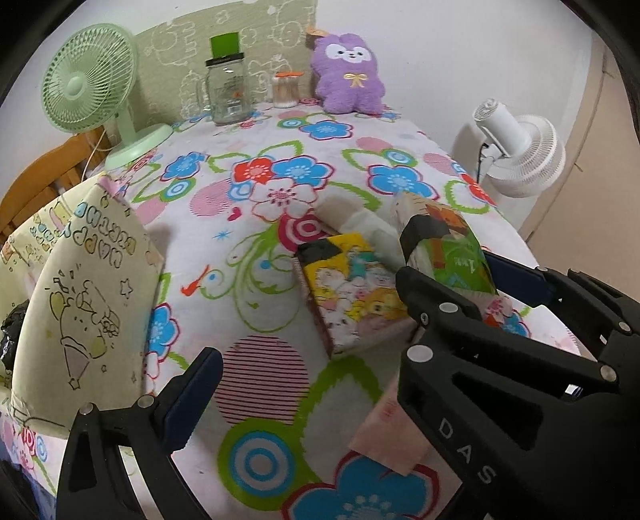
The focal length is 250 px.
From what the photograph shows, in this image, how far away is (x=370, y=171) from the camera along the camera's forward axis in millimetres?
259

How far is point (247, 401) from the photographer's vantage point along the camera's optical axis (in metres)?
0.126

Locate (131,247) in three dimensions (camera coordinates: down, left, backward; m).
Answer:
(-0.022, 0.131, -0.129)

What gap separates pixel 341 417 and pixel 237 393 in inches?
2.42

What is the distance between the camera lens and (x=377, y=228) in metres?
0.180

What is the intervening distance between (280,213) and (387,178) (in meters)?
0.129

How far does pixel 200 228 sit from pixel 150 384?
0.143m

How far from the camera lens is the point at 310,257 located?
155 mm

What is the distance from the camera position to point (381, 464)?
105 mm

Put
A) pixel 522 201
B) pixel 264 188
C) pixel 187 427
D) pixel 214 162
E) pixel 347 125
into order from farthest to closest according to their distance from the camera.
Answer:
1. pixel 522 201
2. pixel 347 125
3. pixel 214 162
4. pixel 264 188
5. pixel 187 427

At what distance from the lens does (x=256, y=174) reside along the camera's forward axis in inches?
10.04

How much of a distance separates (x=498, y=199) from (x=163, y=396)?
118.6 centimetres

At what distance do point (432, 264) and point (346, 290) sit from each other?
0.051 m

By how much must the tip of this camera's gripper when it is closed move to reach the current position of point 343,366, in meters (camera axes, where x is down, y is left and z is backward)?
(0.016, -0.012, -0.009)

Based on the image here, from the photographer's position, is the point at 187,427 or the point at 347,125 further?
the point at 347,125

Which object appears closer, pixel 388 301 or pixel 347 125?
pixel 388 301

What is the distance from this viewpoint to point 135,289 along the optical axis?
0.133 m

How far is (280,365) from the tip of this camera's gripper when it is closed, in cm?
3.1

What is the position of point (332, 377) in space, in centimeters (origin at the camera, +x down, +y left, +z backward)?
(5.7, -0.6, -13.5)

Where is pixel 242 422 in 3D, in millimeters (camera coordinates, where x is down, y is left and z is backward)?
(81, 46, -118)

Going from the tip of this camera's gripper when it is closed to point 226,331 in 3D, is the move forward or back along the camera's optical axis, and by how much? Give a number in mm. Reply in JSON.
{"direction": "forward", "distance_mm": 20}

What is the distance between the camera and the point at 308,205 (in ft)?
0.725

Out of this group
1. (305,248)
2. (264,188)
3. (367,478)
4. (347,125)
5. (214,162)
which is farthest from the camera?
(347,125)

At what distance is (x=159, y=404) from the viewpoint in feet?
0.211

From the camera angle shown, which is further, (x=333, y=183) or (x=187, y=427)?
(x=333, y=183)

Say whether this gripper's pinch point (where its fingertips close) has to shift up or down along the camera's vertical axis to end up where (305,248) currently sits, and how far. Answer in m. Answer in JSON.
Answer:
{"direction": "up", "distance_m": 0.055}

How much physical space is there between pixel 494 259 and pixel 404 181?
0.167 metres
